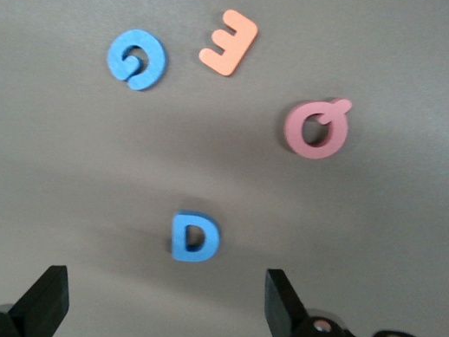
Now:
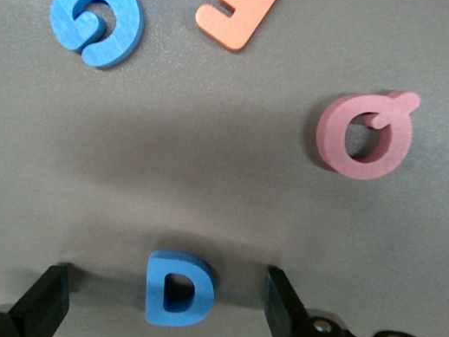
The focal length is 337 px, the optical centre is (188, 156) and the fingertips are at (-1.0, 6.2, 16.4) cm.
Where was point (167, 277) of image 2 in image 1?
[186, 227]
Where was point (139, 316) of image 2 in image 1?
[167, 254]
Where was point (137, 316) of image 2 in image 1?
[166, 254]
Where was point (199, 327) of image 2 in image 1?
[210, 262]
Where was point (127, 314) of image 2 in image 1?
[160, 254]
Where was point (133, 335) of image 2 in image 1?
[164, 268]
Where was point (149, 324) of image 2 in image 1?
[174, 260]
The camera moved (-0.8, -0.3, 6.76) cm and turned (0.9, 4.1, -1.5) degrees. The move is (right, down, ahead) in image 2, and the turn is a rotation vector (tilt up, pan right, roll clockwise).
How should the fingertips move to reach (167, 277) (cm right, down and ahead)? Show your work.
Match in image 1: (186, 227)
Lens distortion: small
Corrected for the turn = (186, 227) rotated by (-0.9, -4.1, 1.5) degrees = (160, 232)
Disparity in y = 232 - 277 = -45 px
Pixels from centre = 232 - 156 = 76 px
Depth = (focal length * move down - pixels from centre * move ahead) / disparity = (337 * (-0.3) - 76 * 6.76) / (-45) = (-101.1 - 513.76) / (-45) = -614.86 / (-45) = 13.7 cm
Right of the camera = (x - centre x) * depth / focal length = (167 - 188) * 13.7 / 337 = -0.9 cm
Down from the camera = (y - centre y) * depth / focal length = (277 - 156) * 13.7 / 337 = 4.9 cm
From the fingertips = (right, down, depth) - fingertips = (-0.9, 4.9, 13.7) - (-1.0, 6.2, 16.4) = (0.1, -1.3, -2.7) cm
Between the fingers? maybe
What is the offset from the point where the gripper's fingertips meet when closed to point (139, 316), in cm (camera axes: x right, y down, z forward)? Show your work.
Match in image 1: (167, 254)
Lens distortion: small
Corrected for the turn = (167, 254) rotated by (-0.9, -4.1, 1.5) degrees = (140, 260)
Disparity in y = 260 - 316 = -56 px
Pixels from centre = 260 - 156 = 104 px
Depth = (focal length * move down - pixels from centre * move ahead) / disparity = (337 * (-0.3) - 104 * 6.76) / (-56) = (-101.1 - 703.04) / (-56) = -804.14 / (-56) = 14.4 cm
Right of the camera = (x - centre x) * depth / focal length = (139 - 188) * 14.4 / 337 = -2.1 cm
Down from the camera = (y - centre y) * depth / focal length = (316 - 156) * 14.4 / 337 = 6.8 cm
From the fingertips = (right, down, depth) - fingertips = (-2.1, 6.8, 14.4) - (-1.0, 6.2, 16.4) = (-1.1, 0.6, -2.0) cm
Between the fingers? yes
